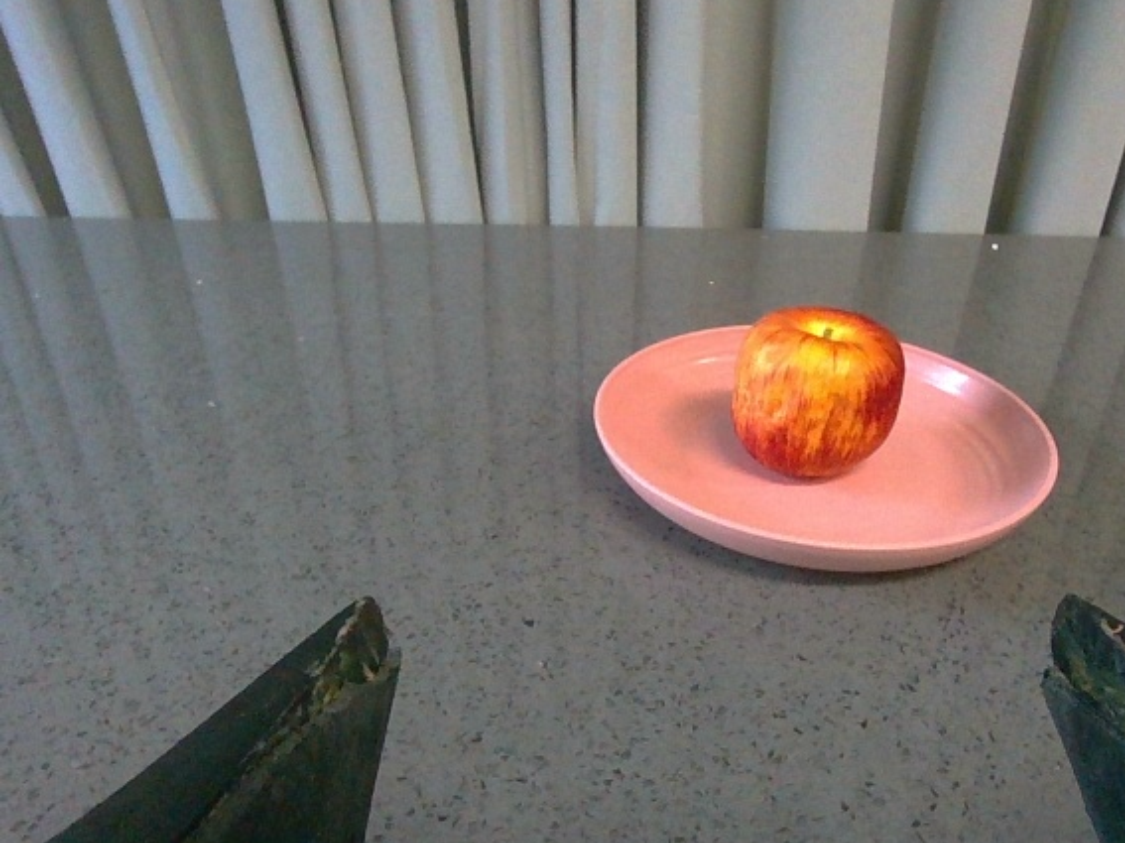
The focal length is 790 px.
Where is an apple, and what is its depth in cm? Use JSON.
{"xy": [818, 389], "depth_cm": 30.3}
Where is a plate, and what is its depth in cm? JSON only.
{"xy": [963, 469], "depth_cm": 34.8}
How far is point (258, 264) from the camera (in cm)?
61.6
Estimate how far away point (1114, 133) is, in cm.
67.0
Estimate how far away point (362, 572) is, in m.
0.291
